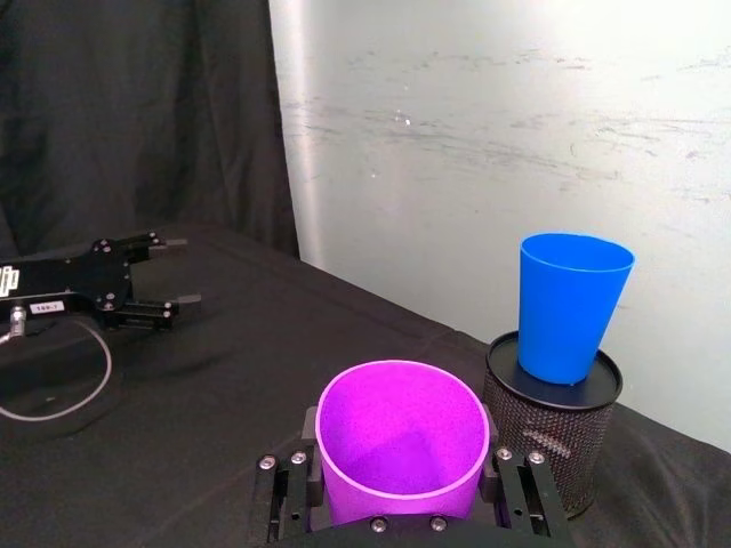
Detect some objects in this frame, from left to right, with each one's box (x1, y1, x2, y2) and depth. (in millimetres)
- black mesh container: [483, 332, 622, 517], 261 mm
- blue cup: [519, 233, 634, 385], 244 mm

